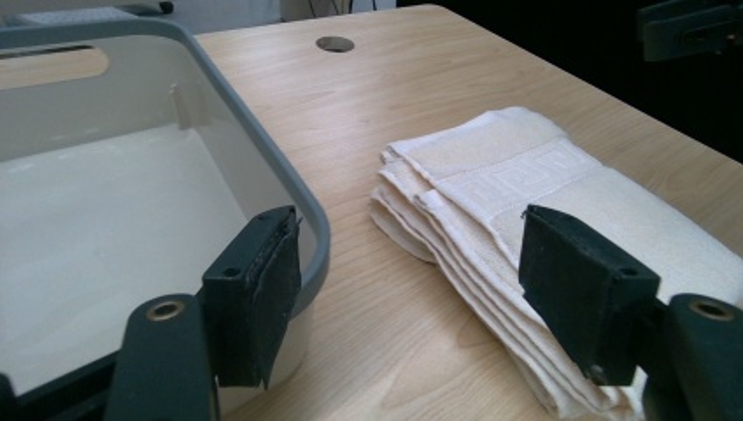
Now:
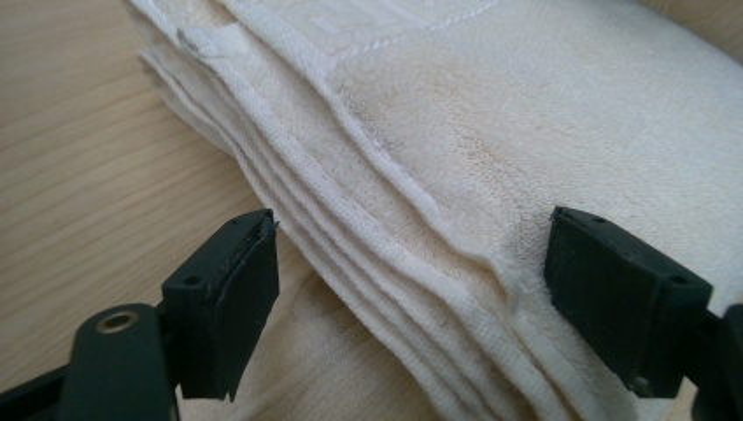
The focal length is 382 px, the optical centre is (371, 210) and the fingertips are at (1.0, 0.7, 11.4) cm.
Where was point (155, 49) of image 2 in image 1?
[387, 198]
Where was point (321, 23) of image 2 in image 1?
[479, 194]
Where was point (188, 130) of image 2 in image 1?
[384, 237]
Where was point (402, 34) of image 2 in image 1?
[517, 202]
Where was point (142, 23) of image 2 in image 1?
[384, 184]
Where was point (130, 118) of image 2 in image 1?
[354, 226]
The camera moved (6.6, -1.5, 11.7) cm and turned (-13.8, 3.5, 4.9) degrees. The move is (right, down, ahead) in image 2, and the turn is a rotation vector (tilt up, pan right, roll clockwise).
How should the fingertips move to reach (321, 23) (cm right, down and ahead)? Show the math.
Same point in image 1: (479, 194)
Lens distortion: small
Without the rotation = (479, 194) rotated by (13.8, -3.5, -4.9) degrees = (452, 91)
Parallax in x = 452 − 321 = 131 px
Pixels from centre = 452 − 371 = 81 px
Depth = (focal length × move right − pixels from centre × move ahead) ÷ parallax = (382 × 6.6 − 81 × 11.7) ÷ 131 = (2521.2 − 947.7) ÷ 131 = 1573.5 ÷ 131 = 12.0 cm
Right of the camera = (x − centre x) × depth ÷ focal length = (321 − 371) × 12.0 ÷ 382 = -1.6 cm
Down from the camera = (y − centre y) × depth ÷ focal length = (23 − 210) × 12.0 ÷ 382 = -5.9 cm
Offset = (right, down, depth) − fingertips = (-1.6, -5.9, 12.0) − (1.0, 0.7, 11.4) = (-2.6, -6.6, 0.6) cm
Between the fingers? no
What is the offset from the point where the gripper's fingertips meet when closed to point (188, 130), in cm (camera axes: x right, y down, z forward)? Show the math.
Same point in image 1: (384, 237)
Lens distortion: small
Without the rotation = (384, 237) rotated by (13.8, -3.5, -4.9) degrees = (359, 144)
Parallax in x = 359 − 188 = 171 px
Pixels from centre = 359 − 371 = -12 px
Depth = (focal length × move right − pixels from centre × move ahead) ÷ parallax = (382 × 6.6 − (-12) × 11.7) ÷ 171 = (2521.2 − (-140.4)) ÷ 171 = 2661.6 ÷ 171 = 15.6 cm
Right of the camera = (x − centre x) × depth ÷ focal length = (188 − 371) × 15.6 ÷ 382 = -7.5 cm
Down from the camera = (y − centre y) × depth ÷ focal length = (130 − 210) × 15.6 ÷ 382 = -3.3 cm
Offset = (right, down, depth) − fingertips = (-7.5, -3.3, 15.6) − (1.0, 0.7, 11.4) = (-8.5, -4.0, 4.2) cm
Between the fingers? no
